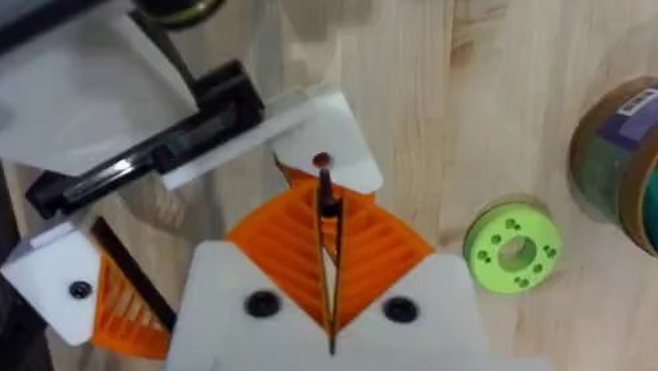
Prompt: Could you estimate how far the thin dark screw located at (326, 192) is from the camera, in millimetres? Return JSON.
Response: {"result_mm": 186}

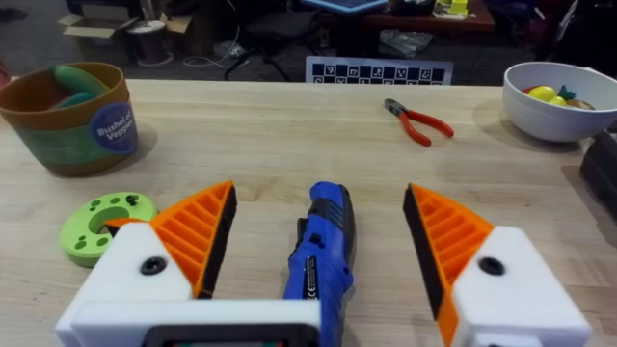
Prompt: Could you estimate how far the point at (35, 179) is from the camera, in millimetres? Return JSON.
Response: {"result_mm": 437}

